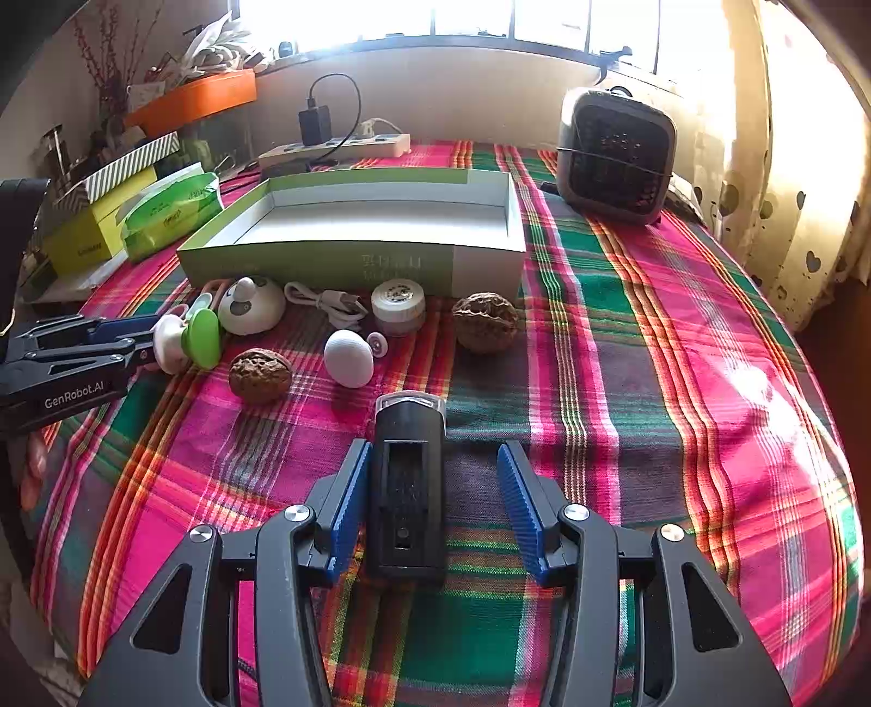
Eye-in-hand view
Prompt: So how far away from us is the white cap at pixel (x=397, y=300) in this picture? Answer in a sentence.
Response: The depth at the white cap at pixel (x=397, y=300) is 163 millimeters.

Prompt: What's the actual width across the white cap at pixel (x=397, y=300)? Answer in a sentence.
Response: The white cap at pixel (x=397, y=300) has a width of 26 millimeters.

